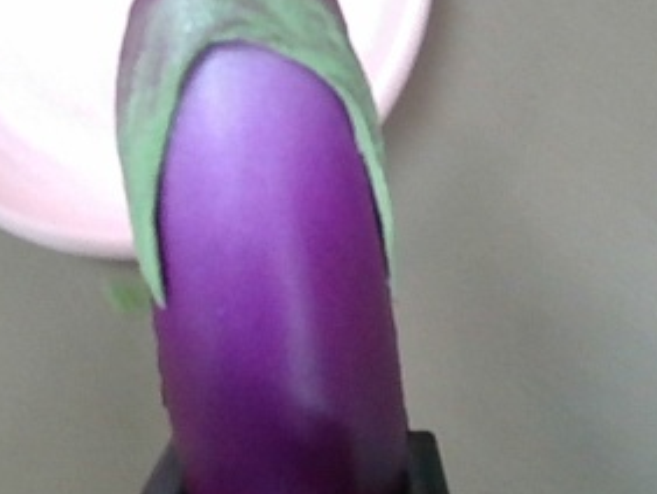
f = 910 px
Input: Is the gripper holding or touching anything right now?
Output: It appears to be holding a purple eggplant between its dark jaws.
Input: Is the eggplant near (273, 306) nearer to the camera than the surface at (499, 467), or the other way round?
Output: The eggplant near (273, 306)
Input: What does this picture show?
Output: It shows a close-up of a shiny purple eggplant with a green cap, in front of a pale pink round dish on a grayish surface.
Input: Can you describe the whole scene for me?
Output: A glossy purple eggplant with a green cap fills the middle of the view, with dark gripper parts on either side of it at the bottom edge. Behind its top end is a round, pale pink dish that is partly cut off by the frame. The surface around them is a plain grayish color, with a small blurry green patch to the left of the eggplant.
